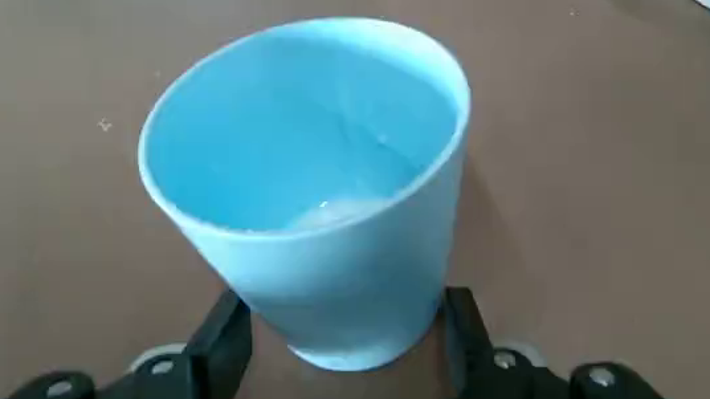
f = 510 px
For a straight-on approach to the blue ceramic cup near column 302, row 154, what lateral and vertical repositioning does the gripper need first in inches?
0.6 inches left; 1.7 inches up.
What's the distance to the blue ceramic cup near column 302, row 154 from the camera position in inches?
6.5 inches.
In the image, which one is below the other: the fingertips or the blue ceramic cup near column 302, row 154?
The fingertips.
